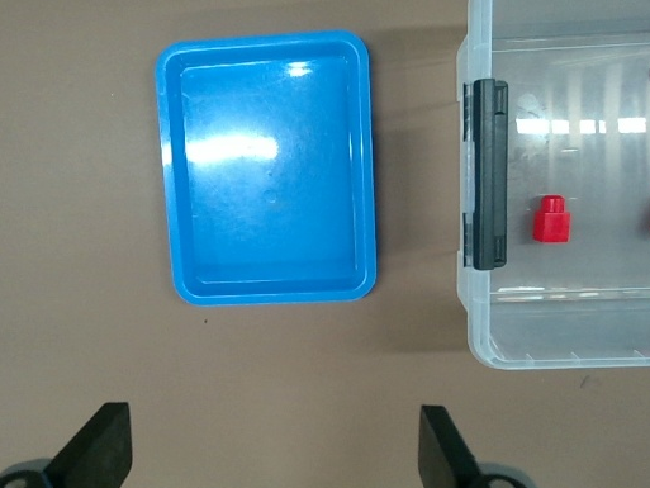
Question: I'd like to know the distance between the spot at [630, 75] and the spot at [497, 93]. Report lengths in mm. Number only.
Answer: 272

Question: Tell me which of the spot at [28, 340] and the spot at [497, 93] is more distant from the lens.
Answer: spot at [28, 340]

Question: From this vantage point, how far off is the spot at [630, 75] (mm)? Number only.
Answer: 614

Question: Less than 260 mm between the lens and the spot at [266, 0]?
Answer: No

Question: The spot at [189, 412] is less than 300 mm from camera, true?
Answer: No

